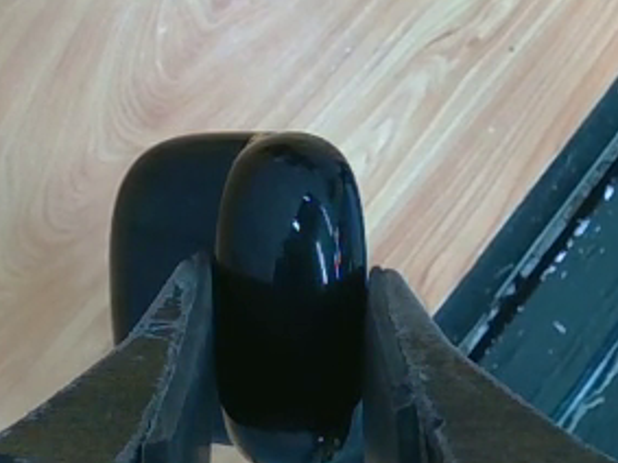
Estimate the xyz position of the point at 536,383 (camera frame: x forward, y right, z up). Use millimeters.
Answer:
(476, 113, -75)

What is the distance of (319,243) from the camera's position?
13.5 centimetres

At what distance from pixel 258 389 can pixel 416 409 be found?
0.152 ft

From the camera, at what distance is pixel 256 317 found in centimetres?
13.5

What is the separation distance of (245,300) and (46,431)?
0.053 metres

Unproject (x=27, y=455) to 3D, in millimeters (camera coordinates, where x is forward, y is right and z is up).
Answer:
(78, -23, -18)

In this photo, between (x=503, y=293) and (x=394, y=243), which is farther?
(x=503, y=293)

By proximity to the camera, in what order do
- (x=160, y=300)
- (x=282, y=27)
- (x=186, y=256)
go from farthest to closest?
(x=282, y=27)
(x=186, y=256)
(x=160, y=300)

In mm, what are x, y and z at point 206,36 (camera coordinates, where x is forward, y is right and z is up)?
(361, -40, 76)

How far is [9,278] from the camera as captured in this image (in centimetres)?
34.8

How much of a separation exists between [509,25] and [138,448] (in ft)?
1.228

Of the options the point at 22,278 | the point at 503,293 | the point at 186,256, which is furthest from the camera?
the point at 503,293

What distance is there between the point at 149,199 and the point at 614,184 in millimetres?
364

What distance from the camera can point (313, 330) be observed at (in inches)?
5.29

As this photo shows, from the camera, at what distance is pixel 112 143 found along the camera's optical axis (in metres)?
0.354

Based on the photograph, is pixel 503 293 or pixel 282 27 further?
pixel 503 293

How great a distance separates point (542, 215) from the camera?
45.7cm

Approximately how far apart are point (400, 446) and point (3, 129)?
0.272m

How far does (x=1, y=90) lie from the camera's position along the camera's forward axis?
0.332 metres

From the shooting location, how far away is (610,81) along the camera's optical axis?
456 mm

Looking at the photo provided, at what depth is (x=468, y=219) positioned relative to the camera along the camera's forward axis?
17.17 inches

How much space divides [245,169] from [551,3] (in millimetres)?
331

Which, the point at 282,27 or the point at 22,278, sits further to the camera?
the point at 282,27
